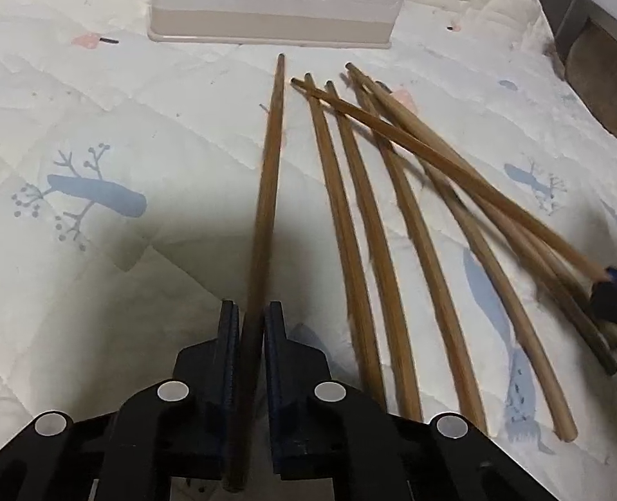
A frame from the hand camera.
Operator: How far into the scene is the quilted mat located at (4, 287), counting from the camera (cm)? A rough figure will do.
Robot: 11 cm
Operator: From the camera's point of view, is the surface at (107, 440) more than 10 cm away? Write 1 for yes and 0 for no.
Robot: 0
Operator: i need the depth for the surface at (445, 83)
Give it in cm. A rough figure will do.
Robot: 26 cm
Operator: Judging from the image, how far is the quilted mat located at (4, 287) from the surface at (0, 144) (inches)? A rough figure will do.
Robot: 3 in
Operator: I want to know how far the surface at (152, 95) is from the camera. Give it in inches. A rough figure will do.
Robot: 7 in
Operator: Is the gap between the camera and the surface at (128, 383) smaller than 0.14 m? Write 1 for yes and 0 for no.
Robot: 1
